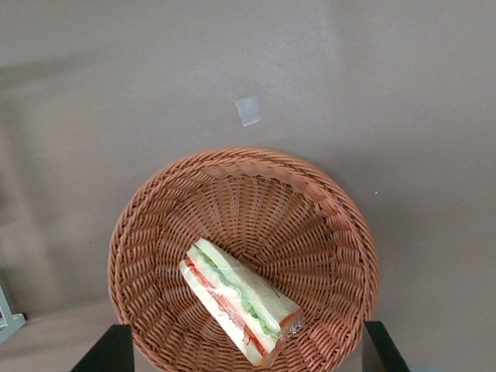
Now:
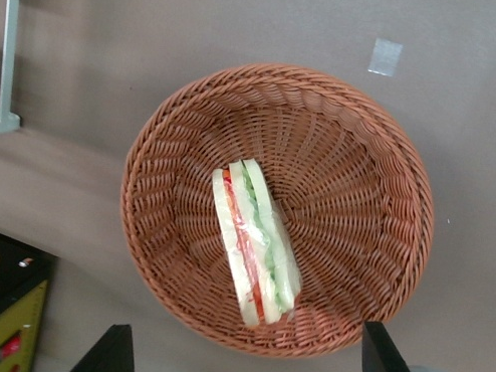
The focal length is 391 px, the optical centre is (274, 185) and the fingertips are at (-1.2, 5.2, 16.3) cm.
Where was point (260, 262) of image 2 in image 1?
[240, 310]
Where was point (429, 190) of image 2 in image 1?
[334, 183]
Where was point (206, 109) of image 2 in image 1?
[145, 223]
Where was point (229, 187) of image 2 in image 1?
[194, 269]
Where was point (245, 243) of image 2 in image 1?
[224, 303]
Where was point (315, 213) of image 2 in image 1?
[273, 249]
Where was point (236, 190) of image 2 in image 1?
[200, 268]
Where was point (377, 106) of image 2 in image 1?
[255, 148]
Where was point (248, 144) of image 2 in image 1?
[192, 229]
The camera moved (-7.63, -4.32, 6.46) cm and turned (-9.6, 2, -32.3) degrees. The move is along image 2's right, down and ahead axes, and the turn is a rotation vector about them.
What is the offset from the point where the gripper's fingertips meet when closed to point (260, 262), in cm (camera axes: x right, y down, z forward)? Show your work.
Match in image 1: (240, 310)
Lens distortion: small
Corrected for the turn = (240, 310) rotated by (9.6, -2, 32.3) degrees = (186, 205)
Disparity in x = 186 - 260 = -74 px
Pixels from centre = 186 - 274 = -88 px
Depth = (focal length * move right - pixels from centre * move ahead) / disparity = (391 * (-7.63) - (-88) * 6.46) / (-74) = (-2983.33 - (-568.48)) / (-74) = -2414.85 / (-74) = 32.6 cm
Right of the camera = (x - centre x) * depth / focal length = (260 - 274) * 32.6 / 391 = -1.2 cm
Down from the camera = (y - centre y) * depth / focal length = (262 - 185) * 32.6 / 391 = 6.4 cm
From the fingertips = (right, down, depth) - fingertips = (-1.2, 6.4, 32.6) - (-1.2, 5.2, 16.3) = (0.0, 1.2, 16.3) cm
Would closing now pinch that exact spot? no
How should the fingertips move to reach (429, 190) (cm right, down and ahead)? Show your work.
Match in image 1: (334, 183)
Lens distortion: small
Corrected for the turn = (334, 183) rotated by (9.6, -2, 32.3) degrees = (331, 149)
Disparity in x = 331 - 429 = -98 px
Pixels from centre = 331 - 274 = 57 px
Depth = (focal length * move right - pixels from centre * move ahead) / disparity = (391 * (-7.63) - 57 * 6.46) / (-98) = (-2983.33 - 368.22) / (-98) = -3351.55 / (-98) = 34.2 cm
Right of the camera = (x - centre x) * depth / focal length = (429 - 274) * 34.2 / 391 = 13.6 cm
Down from the camera = (y - centre y) * depth / focal length = (190 - 185) * 34.2 / 391 = 0.4 cm
From the fingertips = (right, down, depth) - fingertips = (13.6, 0.4, 34.2) - (-1.2, 5.2, 16.3) = (14.8, -4.8, 17.9) cm
Would closing now pinch that exact spot? no
